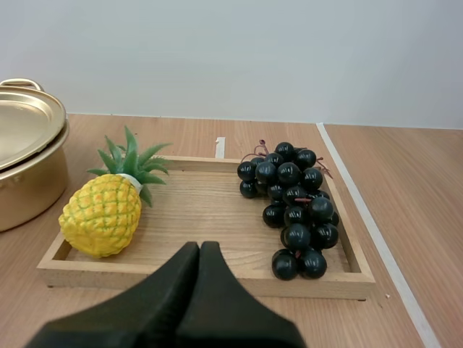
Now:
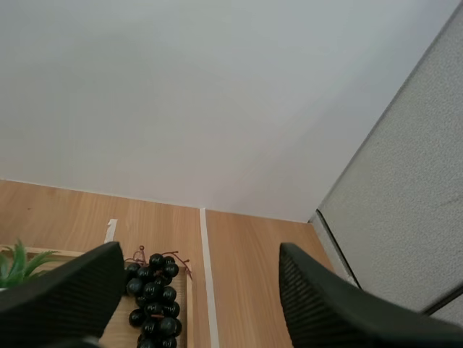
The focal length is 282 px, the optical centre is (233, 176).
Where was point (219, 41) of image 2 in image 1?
out of view
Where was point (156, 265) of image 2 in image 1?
[285, 155]
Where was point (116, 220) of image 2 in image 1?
[223, 138]
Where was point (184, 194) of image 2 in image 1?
[295, 106]
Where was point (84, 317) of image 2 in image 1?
on the gripper
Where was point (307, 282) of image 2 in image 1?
on the gripper
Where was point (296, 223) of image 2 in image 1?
[450, 131]
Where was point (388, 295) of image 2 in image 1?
out of view
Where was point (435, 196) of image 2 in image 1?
out of view
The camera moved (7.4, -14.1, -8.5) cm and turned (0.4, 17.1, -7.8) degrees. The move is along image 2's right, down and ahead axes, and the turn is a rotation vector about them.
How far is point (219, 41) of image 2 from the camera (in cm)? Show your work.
In image 1: out of view, so can't triangulate
Depth ≈ 39.0 cm
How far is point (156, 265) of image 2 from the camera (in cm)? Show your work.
In image 1: (285, 155)
Lens distortion: small
With the camera's turn undone = (285, 155) rotated by (-0.4, -17.1, 7.8) degrees = (203, 159)
Disparity in y = 159 - 265 = -106 px
Pixels from centre = 159 - 176 = -17 px
Depth = (focal length × move down - pixels from centre × move ahead) / disparity = (282 × (-14.1) - (-17) × (-8.5)) / (-106) = (-3976.2 - 144.5) / (-106) = -4120.7 / (-106) = 38.9 cm
